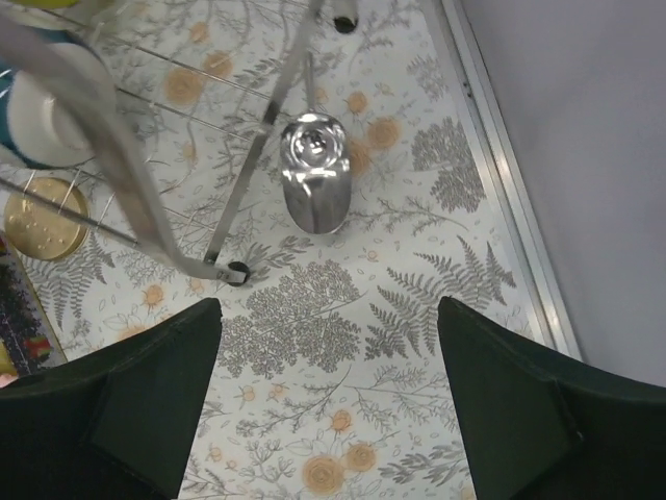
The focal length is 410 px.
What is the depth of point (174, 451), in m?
0.11
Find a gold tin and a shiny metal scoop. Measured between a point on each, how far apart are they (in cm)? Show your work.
Gold tin: pixel (40, 233), depth ≈ 40.3 cm
Shiny metal scoop: pixel (313, 146), depth ≈ 34.8 cm
Offset across the image ≈ 28.5 cm
Depth offset = 40.3 - 34.8 = 5.5 cm
Straight-line distance = √(offset across the image² + depth offset²) = √(28.5² + 5.5²) = 29.0 cm
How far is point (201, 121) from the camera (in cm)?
40.1
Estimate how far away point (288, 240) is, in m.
0.39
